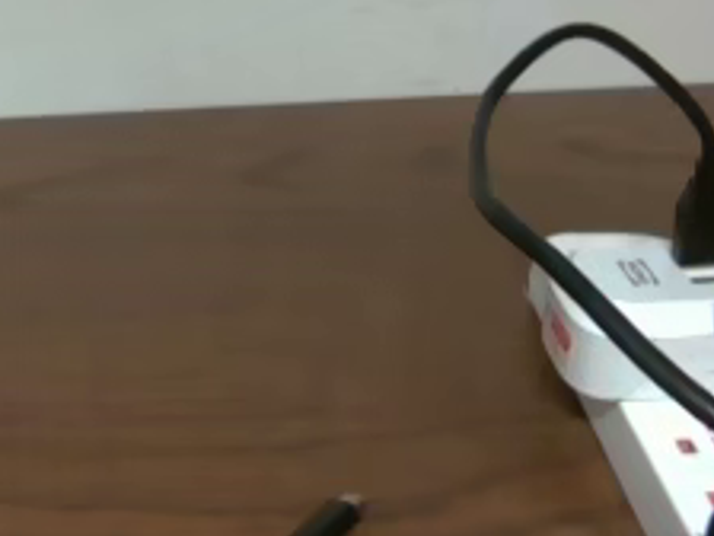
<question>Tell me the distance from the viewpoint to the point at (30,413). [m] Answer in JSON.</question>
<answer>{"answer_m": 0.365}</answer>
<question>How far is the point at (412,512) from where the picture was taken in m? Answer in JSON.</question>
<answer>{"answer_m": 0.337}</answer>
<question>Say which is nearer to the lens: the point at (521,193) or the point at (231,518). Answer in JSON.</question>
<answer>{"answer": "point at (231,518)"}</answer>
<question>How far off is the point at (616,336) from whoever took this picture in m? Answer in JSON.</question>
<answer>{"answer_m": 0.334}</answer>
<question>What's the length of the vector from the point at (349,384) to the point at (521,193) in m? Answer in JSON.</question>
<answer>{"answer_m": 0.171}</answer>
